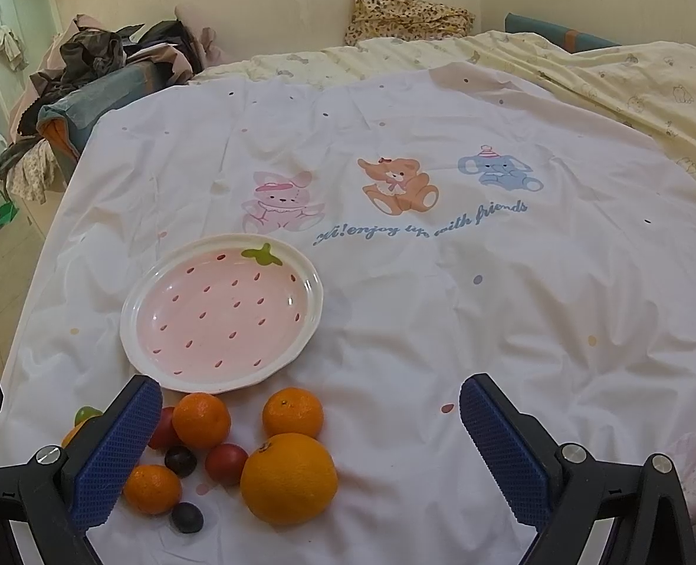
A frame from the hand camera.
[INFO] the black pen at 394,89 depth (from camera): Not in view
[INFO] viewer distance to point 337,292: 14 inches
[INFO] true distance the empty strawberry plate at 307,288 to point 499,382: 8 inches
